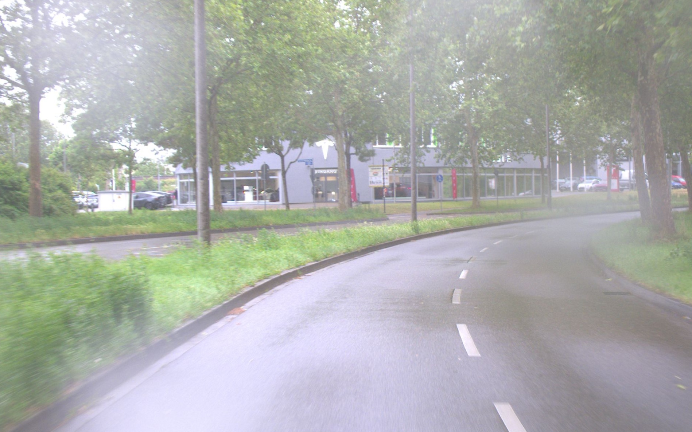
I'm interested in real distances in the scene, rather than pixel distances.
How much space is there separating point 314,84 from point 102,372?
51.2 m

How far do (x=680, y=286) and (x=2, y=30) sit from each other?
2408cm

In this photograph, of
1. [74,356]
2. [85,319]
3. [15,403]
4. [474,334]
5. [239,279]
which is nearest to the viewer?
[15,403]

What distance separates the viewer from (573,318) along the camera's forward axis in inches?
652

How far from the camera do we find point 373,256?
33170mm

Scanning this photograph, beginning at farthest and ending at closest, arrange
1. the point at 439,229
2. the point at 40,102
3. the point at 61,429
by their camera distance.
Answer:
the point at 439,229, the point at 40,102, the point at 61,429

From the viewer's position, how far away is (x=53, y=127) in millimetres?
41344

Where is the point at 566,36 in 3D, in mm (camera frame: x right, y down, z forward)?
(5619, -4565, 31915)

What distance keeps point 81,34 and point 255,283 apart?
23.1 meters

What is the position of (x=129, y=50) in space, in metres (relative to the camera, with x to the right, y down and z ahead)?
(-6.91, -5.25, 39.80)

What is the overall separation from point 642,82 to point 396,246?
31.0ft

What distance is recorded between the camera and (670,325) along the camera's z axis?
52.6 feet

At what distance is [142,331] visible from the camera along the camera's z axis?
1110cm

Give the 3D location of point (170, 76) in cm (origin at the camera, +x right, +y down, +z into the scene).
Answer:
(-596, -471, 4245)

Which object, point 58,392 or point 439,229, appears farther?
point 439,229

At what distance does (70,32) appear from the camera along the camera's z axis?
38916 millimetres

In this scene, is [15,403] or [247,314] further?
[247,314]

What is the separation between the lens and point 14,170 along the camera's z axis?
188 ft

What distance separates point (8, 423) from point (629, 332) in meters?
9.39

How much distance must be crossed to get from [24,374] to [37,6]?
31.2m

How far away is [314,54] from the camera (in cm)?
5206

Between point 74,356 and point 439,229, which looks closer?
point 74,356

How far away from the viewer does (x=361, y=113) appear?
73838 millimetres
